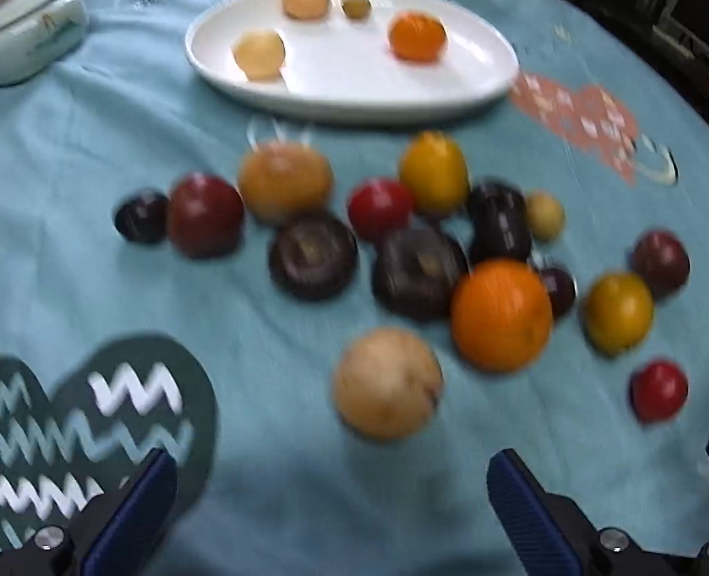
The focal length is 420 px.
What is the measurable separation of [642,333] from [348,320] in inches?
5.48

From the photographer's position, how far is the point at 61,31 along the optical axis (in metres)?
0.29

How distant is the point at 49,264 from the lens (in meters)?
0.18

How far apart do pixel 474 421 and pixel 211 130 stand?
0.22 m

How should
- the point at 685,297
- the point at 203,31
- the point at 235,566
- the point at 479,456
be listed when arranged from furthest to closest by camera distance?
1. the point at 203,31
2. the point at 685,297
3. the point at 479,456
4. the point at 235,566

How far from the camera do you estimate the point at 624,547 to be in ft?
0.20

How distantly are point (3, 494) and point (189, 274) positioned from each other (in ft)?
0.46

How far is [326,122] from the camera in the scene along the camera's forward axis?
0.806ft

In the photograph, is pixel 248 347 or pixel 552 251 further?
pixel 552 251

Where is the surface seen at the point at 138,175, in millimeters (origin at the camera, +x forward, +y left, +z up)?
(220, 126, 70)

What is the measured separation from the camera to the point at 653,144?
0.30 metres

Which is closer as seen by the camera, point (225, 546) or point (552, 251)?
point (225, 546)

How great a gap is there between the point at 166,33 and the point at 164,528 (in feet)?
1.37

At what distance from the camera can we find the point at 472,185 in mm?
212

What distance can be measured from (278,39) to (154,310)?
205 mm

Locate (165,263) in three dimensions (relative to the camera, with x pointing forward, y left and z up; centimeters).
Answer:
(18.9, 9.1, 1.4)

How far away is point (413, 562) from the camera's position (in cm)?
12.8

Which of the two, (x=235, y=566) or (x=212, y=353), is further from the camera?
(x=212, y=353)

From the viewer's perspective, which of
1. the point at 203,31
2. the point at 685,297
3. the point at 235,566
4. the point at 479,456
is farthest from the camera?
the point at 203,31

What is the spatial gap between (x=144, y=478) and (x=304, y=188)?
0.450 feet

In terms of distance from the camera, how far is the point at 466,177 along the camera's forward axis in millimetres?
202

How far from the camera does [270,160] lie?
18.0 cm

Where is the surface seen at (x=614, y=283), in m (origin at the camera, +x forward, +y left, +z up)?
(0.171, -0.122, 0.006)
